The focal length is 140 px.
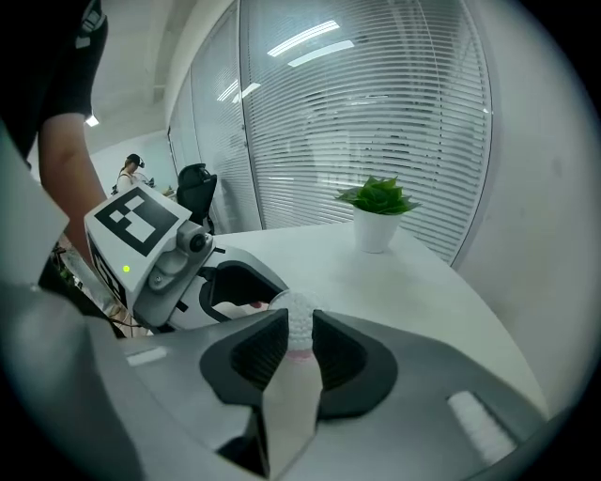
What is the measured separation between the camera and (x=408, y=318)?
0.162 m

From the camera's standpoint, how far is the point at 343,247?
0.315 m

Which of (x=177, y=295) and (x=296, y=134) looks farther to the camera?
(x=296, y=134)

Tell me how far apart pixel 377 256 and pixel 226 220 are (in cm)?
167.0

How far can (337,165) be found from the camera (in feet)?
1.627

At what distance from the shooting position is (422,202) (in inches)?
14.22

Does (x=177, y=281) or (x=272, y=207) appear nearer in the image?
(x=177, y=281)

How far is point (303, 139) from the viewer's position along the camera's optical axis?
0.524 metres

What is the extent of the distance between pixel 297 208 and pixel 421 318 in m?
0.674

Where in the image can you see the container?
(299, 320)

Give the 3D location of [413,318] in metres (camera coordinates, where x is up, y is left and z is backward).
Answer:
(-0.118, -0.164, -0.159)

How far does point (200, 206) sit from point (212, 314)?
121.1cm

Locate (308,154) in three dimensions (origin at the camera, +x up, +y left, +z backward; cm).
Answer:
(35.3, -3.0, -54.8)

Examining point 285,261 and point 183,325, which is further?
point 285,261

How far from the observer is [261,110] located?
0.564 m

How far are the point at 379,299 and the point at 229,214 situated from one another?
1.547 meters

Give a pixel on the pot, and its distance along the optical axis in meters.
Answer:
(376, 230), 0.264 meters

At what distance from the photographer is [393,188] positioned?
0.698ft

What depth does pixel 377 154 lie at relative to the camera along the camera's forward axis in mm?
393
